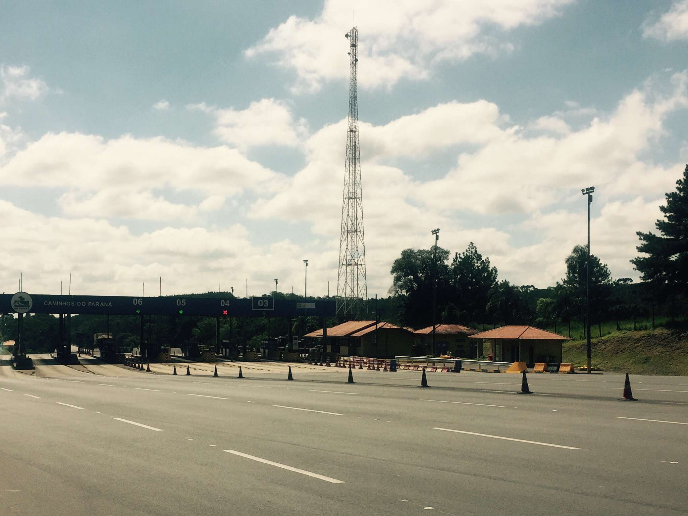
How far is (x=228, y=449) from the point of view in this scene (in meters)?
11.5

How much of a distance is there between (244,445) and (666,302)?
74.8 metres

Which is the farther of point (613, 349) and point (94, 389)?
point (613, 349)

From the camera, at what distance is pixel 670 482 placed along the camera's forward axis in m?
8.86

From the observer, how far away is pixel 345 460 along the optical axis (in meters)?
10.4

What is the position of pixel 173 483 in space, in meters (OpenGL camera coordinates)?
(-2.17, -2.86, -8.74)

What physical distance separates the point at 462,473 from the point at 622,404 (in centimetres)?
1196

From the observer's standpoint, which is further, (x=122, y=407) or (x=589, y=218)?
(x=589, y=218)

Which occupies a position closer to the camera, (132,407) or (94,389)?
(132,407)

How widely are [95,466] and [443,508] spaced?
5309 mm

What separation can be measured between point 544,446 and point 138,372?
168ft

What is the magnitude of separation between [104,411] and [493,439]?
10793mm

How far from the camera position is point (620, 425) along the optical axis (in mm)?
14643

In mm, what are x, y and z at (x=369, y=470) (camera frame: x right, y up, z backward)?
(341, -2930, -9613)

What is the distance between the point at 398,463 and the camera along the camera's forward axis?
10213 millimetres

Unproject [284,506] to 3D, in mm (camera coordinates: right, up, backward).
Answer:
(-651, -2684, -7474)

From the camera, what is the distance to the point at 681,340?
64378 mm

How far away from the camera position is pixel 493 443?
1209 centimetres

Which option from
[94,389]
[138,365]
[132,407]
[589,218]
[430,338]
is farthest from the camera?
[430,338]

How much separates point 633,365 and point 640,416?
172 feet

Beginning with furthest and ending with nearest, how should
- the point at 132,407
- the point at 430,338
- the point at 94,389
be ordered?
1. the point at 430,338
2. the point at 94,389
3. the point at 132,407

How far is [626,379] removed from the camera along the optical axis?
21.2 m

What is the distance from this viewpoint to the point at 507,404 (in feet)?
65.8
